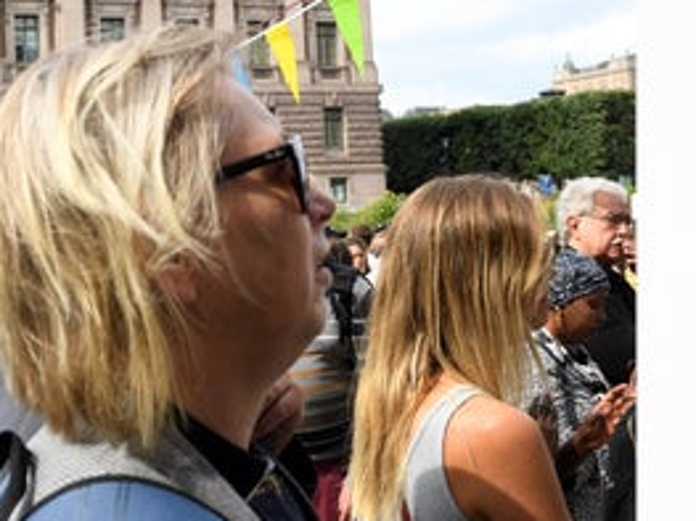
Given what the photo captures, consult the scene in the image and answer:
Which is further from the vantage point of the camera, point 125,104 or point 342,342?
point 342,342

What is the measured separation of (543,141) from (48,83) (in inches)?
2039

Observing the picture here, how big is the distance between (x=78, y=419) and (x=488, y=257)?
133 cm

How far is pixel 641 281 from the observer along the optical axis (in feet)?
3.69

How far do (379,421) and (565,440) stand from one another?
1076 mm

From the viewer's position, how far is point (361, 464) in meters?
2.32

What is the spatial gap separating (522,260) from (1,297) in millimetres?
1336

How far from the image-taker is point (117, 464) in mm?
1014

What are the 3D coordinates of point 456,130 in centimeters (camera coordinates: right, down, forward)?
(445, -535, 5558)

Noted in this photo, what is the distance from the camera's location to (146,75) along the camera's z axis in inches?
44.7

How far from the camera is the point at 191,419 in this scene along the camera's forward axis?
1117mm

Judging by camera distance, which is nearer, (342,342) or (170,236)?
(170,236)

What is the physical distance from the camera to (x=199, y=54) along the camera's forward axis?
118 cm

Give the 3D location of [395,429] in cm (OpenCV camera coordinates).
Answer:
(8, 28, 223)

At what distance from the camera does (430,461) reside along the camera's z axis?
6.90 ft

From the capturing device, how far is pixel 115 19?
47.0 meters

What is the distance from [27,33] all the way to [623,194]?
42984mm

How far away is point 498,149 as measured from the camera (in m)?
54.0

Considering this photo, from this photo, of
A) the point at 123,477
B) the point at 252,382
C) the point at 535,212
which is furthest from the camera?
the point at 535,212

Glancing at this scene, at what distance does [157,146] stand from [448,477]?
3.64ft

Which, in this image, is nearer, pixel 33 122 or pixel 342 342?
pixel 33 122

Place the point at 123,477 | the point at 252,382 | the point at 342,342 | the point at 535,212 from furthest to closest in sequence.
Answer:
1. the point at 342,342
2. the point at 535,212
3. the point at 252,382
4. the point at 123,477

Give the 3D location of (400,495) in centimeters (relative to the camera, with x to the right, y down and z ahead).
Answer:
(9, 39, 219)
